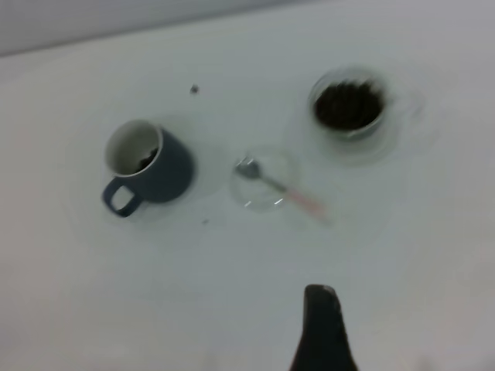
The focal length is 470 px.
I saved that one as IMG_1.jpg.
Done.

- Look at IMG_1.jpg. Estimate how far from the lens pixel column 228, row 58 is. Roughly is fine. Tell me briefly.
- It's roughly 674 millimeters from the lens.
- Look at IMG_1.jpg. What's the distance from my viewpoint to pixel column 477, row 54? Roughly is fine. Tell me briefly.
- Around 562 millimeters.
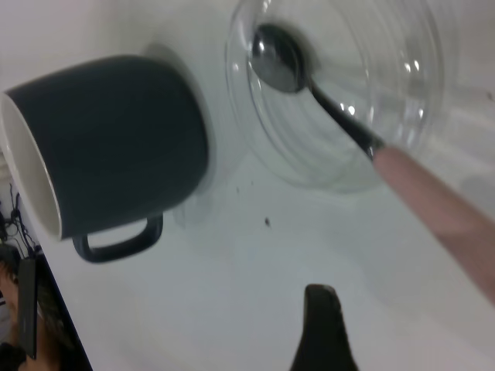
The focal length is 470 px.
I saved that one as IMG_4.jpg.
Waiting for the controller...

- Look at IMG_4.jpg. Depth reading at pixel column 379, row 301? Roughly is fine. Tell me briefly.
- Looks like 202 millimeters.
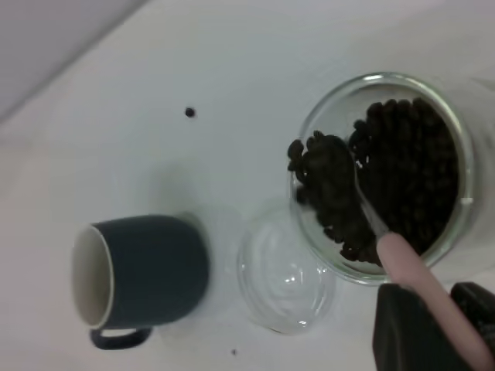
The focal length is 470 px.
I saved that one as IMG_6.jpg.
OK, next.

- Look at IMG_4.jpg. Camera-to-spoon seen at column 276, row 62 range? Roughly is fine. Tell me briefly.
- About 193 millimeters.
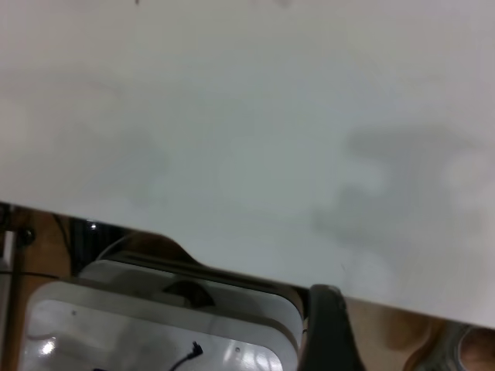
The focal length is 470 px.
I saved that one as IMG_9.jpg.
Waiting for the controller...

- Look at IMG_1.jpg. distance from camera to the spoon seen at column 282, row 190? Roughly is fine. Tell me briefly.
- Roughly 566 millimeters.
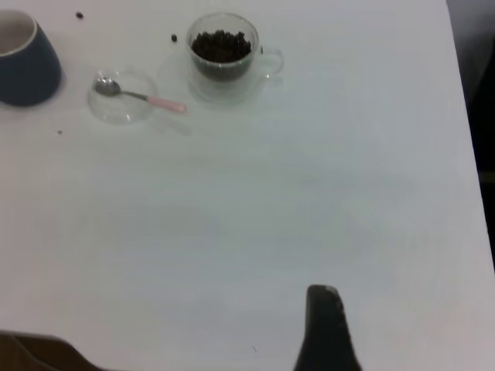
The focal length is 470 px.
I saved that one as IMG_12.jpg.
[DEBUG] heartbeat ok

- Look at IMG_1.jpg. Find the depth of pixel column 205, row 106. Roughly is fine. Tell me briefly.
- 651 millimeters from the camera.
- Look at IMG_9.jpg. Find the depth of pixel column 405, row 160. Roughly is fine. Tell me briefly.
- Close to 466 millimeters.
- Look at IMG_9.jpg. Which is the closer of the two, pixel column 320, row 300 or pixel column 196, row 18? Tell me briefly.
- Pixel column 320, row 300 is closer to the camera.
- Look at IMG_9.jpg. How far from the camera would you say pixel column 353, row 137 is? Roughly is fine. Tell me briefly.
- Looks like 471 millimeters.
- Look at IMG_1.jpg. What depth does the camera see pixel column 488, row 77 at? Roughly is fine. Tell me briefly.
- About 547 millimeters.
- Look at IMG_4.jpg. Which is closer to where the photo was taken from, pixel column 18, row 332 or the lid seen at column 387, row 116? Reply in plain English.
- The lid seen at column 387, row 116, by the look of it.
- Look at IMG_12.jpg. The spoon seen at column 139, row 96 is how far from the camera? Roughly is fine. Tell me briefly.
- It's 600 millimeters away.
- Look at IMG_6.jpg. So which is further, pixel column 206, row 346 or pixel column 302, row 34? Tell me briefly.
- Pixel column 206, row 346 is the more distant one.
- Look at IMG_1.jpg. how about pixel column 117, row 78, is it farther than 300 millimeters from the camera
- Yes
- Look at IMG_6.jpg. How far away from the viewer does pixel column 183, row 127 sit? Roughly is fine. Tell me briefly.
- Approximately 424 millimeters.
